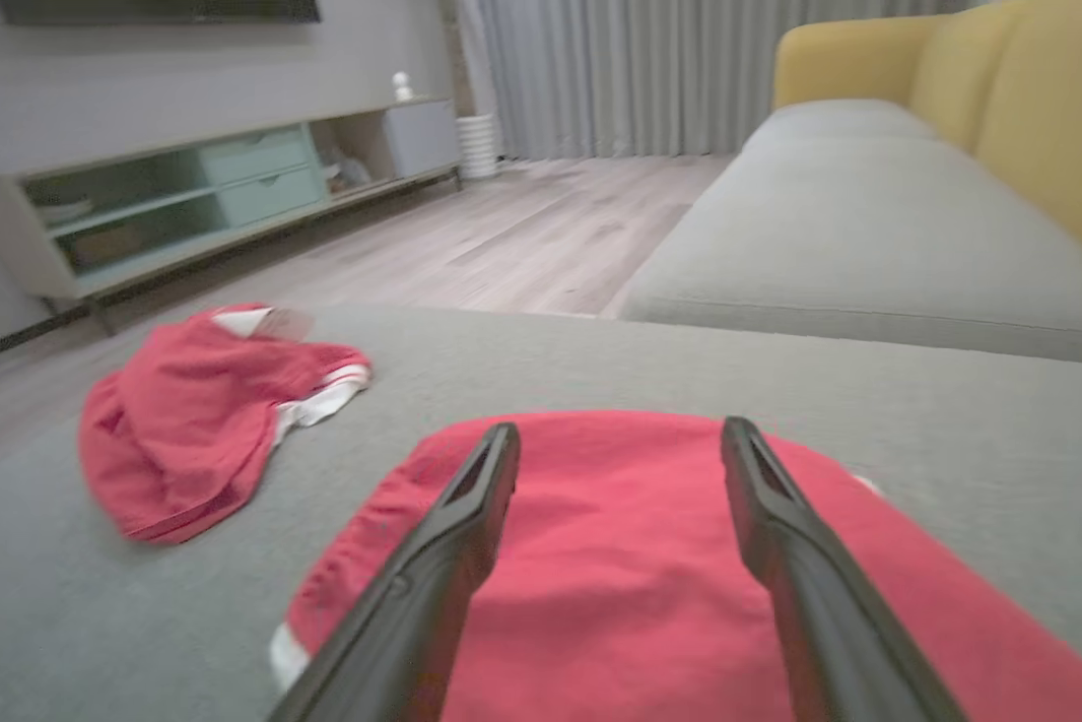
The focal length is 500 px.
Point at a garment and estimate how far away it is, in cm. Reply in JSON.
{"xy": [190, 415], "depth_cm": 29.0}
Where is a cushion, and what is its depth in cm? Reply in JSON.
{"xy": [849, 238], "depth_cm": 59.8}
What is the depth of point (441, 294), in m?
1.58
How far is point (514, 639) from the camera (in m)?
0.15
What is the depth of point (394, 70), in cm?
277.3
